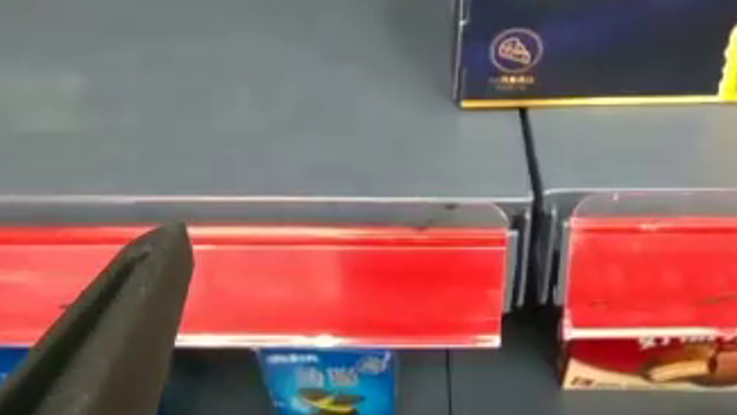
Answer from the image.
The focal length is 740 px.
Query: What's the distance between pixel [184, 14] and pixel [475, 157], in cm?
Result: Approximately 14 cm.
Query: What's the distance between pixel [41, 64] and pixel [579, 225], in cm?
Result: Approximately 20 cm.
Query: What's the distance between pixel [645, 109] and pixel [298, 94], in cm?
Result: Approximately 12 cm.
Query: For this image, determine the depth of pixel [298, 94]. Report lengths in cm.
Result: Somewhere near 27 cm.
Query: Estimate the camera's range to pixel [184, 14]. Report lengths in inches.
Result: That's 12 in.
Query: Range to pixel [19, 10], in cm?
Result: I'd estimate 31 cm.
